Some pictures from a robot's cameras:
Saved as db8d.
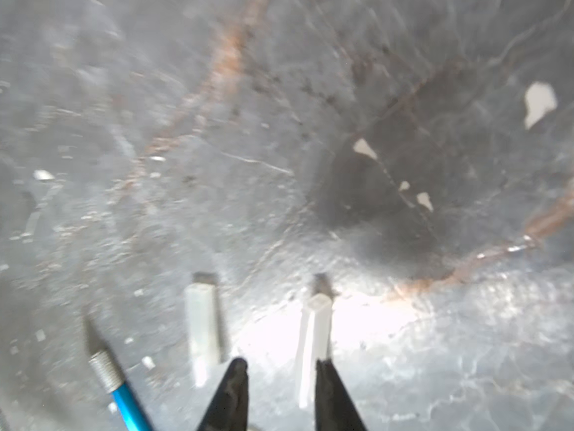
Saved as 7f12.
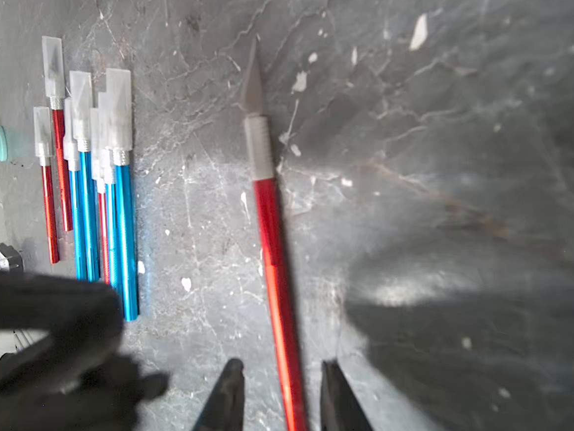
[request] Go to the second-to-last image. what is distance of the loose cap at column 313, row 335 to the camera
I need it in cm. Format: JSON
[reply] {"result_cm": 13.8}
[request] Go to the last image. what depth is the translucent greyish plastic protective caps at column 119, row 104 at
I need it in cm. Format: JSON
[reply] {"result_cm": 17.2}
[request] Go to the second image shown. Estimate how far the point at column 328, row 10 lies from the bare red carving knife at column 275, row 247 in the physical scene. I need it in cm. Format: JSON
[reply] {"result_cm": 7.4}
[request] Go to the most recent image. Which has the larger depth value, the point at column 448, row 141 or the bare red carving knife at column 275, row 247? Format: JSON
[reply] {"result": "bare red carving knife at column 275, row 247"}
